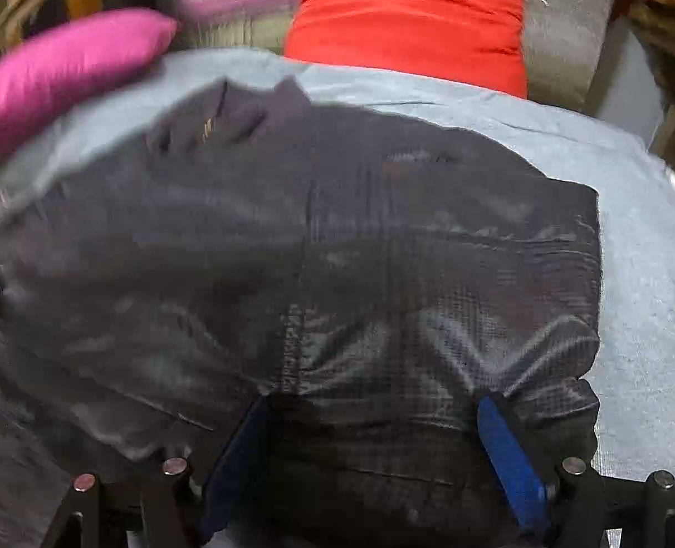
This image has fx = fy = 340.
The z-distance from the camera to point (577, 477) is 0.055 m.
The z-distance from the camera to point (122, 409) is 0.110 m.
The distance between the lens and point (654, 411) is 0.101 m.
Depth comparison of point (427, 500) and point (157, 326): the farther is point (157, 326).
Point (495, 252) has a depth from the camera of 0.138 m.
From the look of it, point (446, 200) is 0.162 m from the camera.
Between point (446, 200) and point (427, 500), the distance is 0.134 m.
